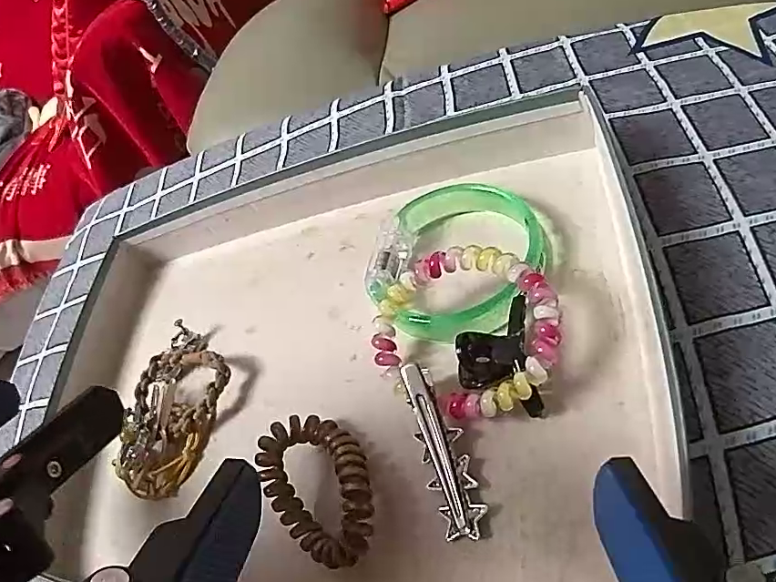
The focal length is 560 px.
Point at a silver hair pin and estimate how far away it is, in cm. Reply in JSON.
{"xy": [452, 481], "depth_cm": 18.0}
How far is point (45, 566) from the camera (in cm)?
10.8
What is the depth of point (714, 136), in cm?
23.0
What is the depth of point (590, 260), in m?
0.22
